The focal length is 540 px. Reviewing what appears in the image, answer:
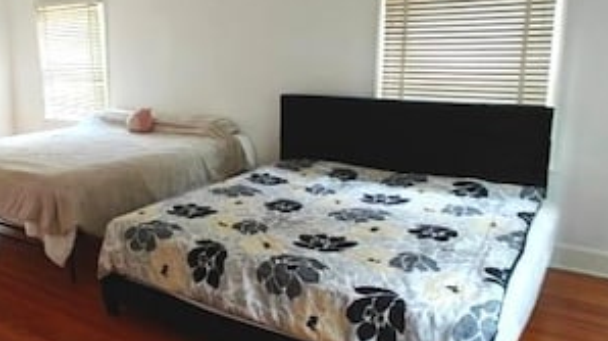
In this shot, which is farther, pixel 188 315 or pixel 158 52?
pixel 158 52

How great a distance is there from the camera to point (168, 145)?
4080 mm

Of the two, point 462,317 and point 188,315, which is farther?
point 188,315

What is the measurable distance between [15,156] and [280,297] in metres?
2.46

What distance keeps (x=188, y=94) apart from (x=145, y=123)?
0.49 meters

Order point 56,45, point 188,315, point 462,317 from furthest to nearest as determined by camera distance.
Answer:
point 56,45
point 188,315
point 462,317

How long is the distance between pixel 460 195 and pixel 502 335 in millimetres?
1254

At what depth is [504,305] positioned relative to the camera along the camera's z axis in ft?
7.07

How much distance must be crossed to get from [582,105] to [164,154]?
8.77 ft

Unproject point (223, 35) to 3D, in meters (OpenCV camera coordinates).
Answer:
(-0.71, -1.17, 4.56)

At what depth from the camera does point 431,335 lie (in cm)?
202

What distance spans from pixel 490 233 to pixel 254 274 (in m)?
1.11

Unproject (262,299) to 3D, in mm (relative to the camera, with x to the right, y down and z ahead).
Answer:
(-191, 535, 2294)

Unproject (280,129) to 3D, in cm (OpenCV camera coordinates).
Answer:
(-21, -33, 435)

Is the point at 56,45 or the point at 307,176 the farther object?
the point at 56,45

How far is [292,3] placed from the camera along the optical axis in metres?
4.21

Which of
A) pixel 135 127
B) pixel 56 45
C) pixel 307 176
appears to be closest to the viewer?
pixel 307 176

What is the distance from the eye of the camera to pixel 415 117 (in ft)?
12.3

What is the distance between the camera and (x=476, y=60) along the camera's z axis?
145 inches

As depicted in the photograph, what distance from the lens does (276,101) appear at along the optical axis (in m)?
4.45

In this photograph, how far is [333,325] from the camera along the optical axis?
216 centimetres

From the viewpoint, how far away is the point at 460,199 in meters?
3.22

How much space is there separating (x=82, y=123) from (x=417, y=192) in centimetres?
332
